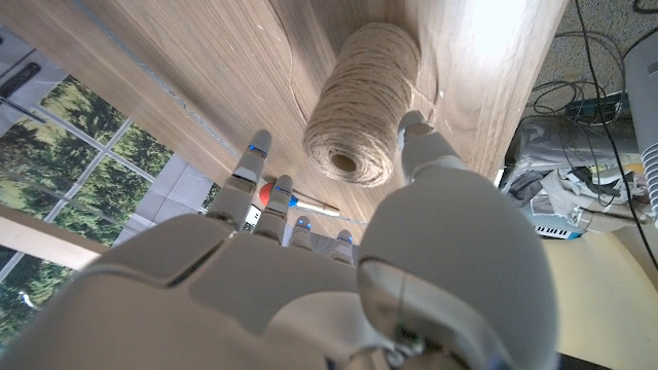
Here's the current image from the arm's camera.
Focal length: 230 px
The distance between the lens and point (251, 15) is 20.7 cm.
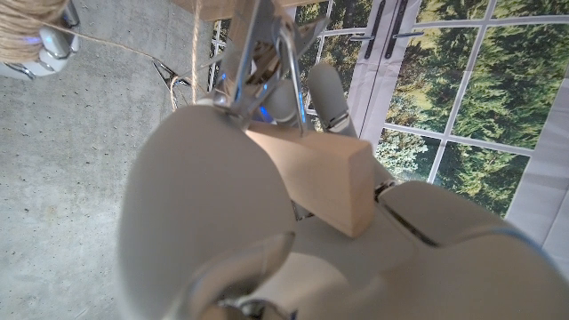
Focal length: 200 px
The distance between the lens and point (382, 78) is 46.3 cm.
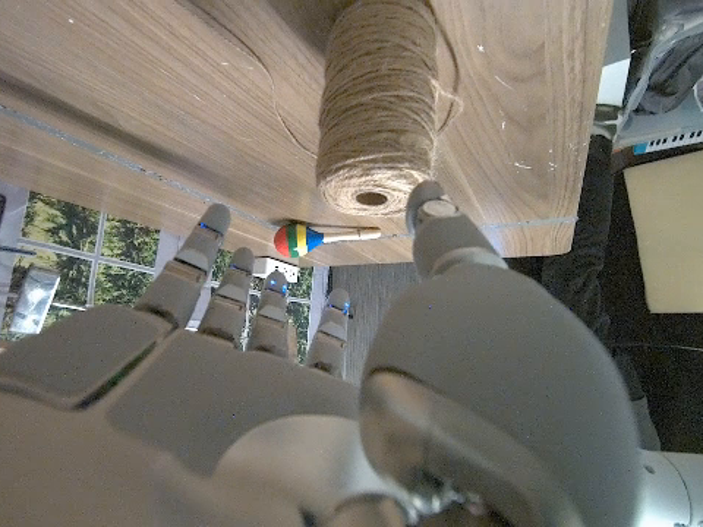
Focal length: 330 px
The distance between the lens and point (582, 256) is 125.5 cm.
